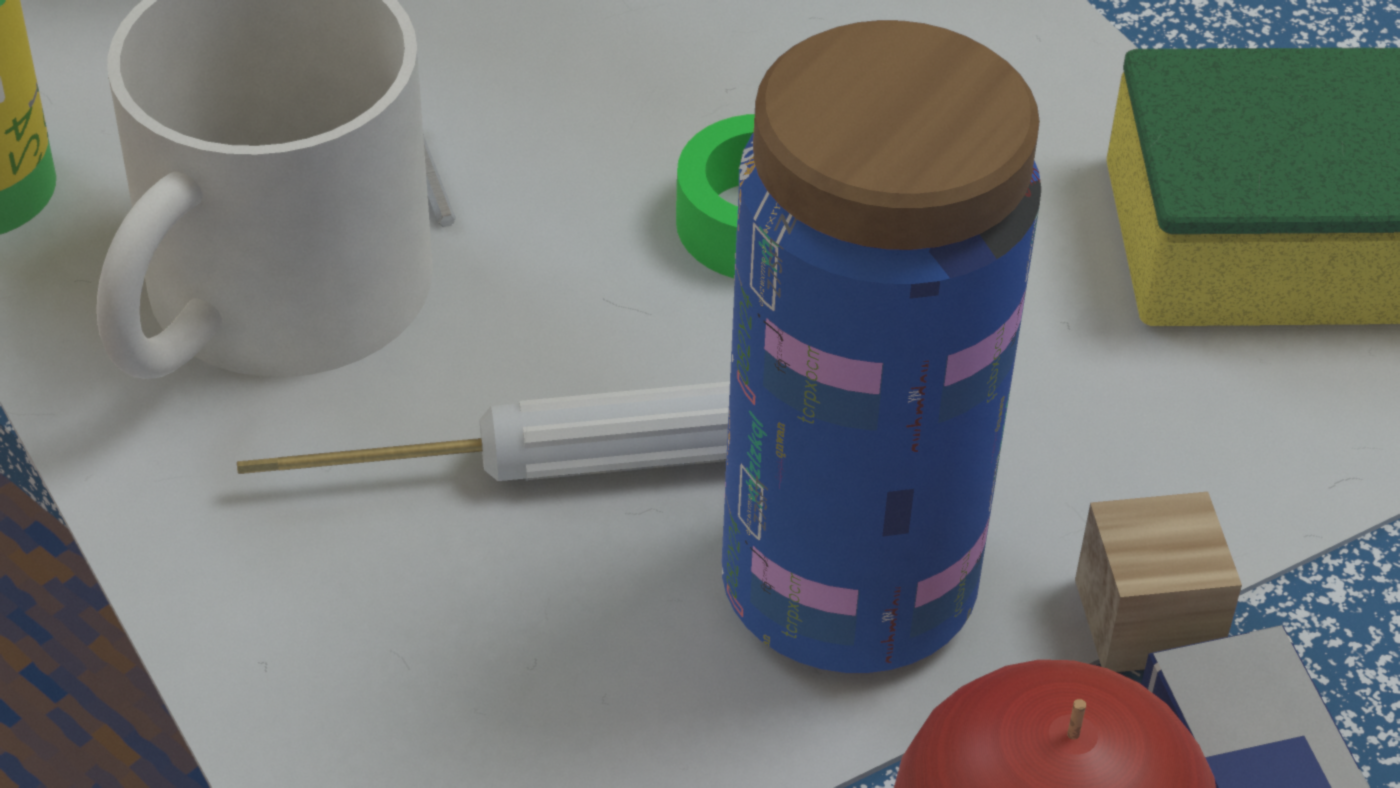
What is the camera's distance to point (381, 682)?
613mm

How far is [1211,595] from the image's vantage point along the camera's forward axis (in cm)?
60.3

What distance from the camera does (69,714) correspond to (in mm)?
1477

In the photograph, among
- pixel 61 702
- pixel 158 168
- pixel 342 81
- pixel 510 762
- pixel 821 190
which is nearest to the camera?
pixel 821 190

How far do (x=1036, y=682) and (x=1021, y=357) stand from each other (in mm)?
162

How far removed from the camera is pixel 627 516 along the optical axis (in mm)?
649

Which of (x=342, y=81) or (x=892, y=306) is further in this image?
(x=342, y=81)

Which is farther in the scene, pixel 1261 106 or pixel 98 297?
pixel 1261 106

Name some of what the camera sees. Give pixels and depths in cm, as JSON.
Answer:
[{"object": "jar", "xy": [874, 339], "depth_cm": 53.0}, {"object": "mug", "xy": [266, 216], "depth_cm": 63.8}]

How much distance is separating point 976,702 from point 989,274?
3.52 inches

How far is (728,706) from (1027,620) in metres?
0.077

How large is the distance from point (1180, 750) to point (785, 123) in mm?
151

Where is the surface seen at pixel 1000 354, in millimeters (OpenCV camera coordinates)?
(63, -8, 551)

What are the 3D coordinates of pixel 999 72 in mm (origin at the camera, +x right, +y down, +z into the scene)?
(61, -65, 532)

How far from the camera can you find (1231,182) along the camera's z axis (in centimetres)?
67.8

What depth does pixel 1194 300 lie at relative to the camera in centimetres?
69.0

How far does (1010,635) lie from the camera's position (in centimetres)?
62.7

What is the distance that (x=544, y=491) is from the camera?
2.147ft
